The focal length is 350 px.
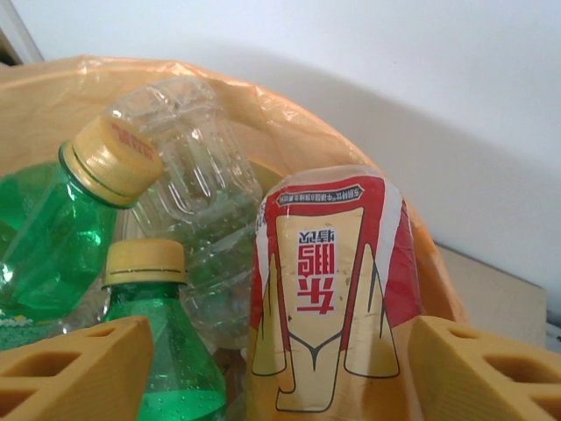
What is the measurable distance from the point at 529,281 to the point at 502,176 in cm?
21.0

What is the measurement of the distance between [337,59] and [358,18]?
45mm

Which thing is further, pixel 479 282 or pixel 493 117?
pixel 479 282

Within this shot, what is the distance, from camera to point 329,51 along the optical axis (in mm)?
341

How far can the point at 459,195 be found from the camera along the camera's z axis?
16.20 inches

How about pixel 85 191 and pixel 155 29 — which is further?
pixel 155 29

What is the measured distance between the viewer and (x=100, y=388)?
68 millimetres

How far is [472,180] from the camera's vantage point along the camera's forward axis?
1.273ft

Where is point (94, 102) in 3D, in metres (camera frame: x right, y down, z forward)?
(-0.095, -0.055, 0.176)

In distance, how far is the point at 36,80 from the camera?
0.159m

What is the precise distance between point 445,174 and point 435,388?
365 mm

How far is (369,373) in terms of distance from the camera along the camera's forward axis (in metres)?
0.096

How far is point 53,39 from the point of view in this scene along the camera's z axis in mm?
522

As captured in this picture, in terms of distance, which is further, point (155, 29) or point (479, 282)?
point (479, 282)

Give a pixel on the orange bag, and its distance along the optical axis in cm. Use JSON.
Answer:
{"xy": [53, 74], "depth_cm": 16.1}

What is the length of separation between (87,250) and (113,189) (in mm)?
31

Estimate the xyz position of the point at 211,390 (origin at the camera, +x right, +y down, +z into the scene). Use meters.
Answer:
(-0.023, 0.063, 0.119)

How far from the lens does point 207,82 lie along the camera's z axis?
173 mm
